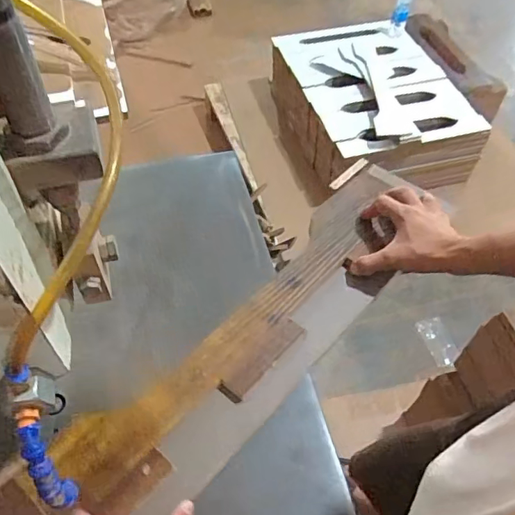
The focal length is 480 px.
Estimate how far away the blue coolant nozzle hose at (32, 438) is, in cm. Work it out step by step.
Opposite edges: (27, 365), (59, 511)
Real size ≈ 9.8 cm
Size in the image = sqrt((59 - 27)^2 + (511 - 365)^2) = 149 px
Distance = focal length * real size / size in the image = 480 * 9.8 / 149 = 31.6 cm
